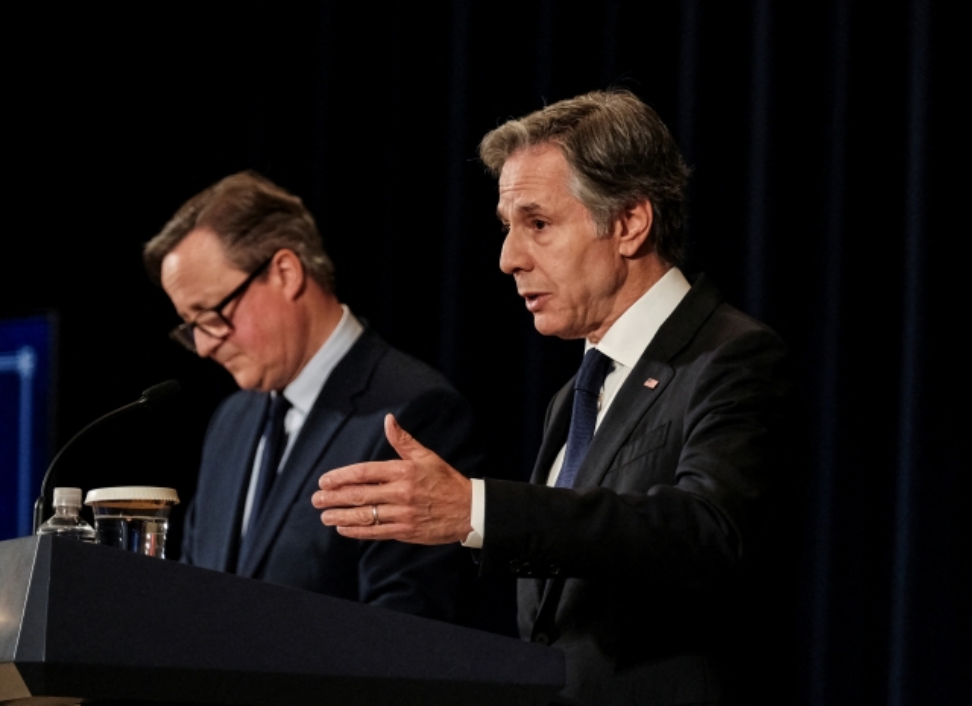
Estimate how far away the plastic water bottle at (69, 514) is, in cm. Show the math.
Edge pixels: (36, 531), (95, 531)
Actual size ~ 6.2 cm
Apparent size = 95 - 36 = 59 px
Focal length ~ 5040 px
Depth = focal length * actual size / apparent size = 5040 * 6.2 / 59 = 529.6 cm
